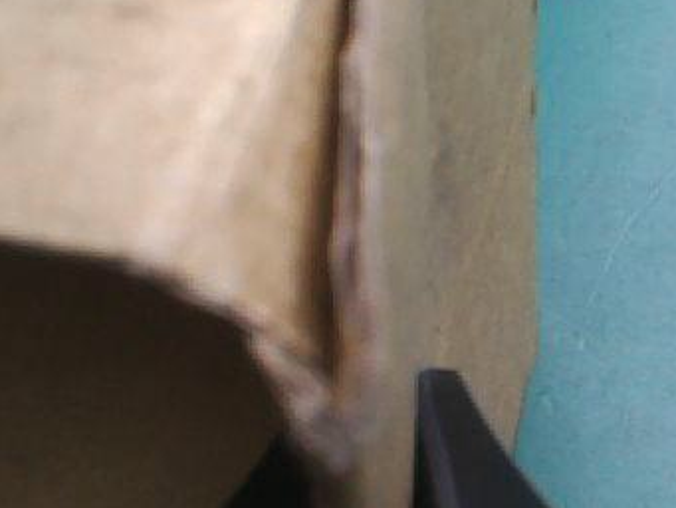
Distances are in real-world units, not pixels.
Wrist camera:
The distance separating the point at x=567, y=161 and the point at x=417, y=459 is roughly 7 in.
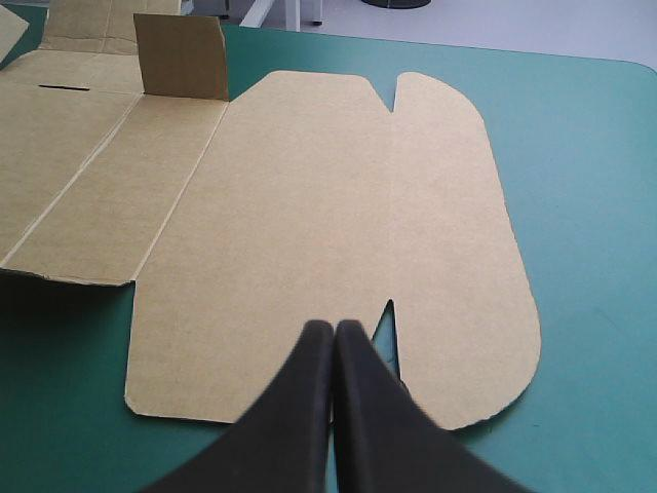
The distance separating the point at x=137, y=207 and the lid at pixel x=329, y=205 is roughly 6 in.
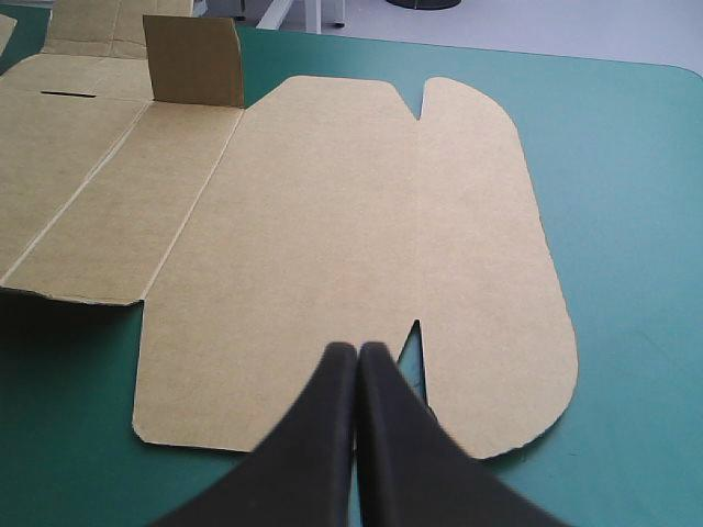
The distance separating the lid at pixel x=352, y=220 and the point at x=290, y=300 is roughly 4 in.
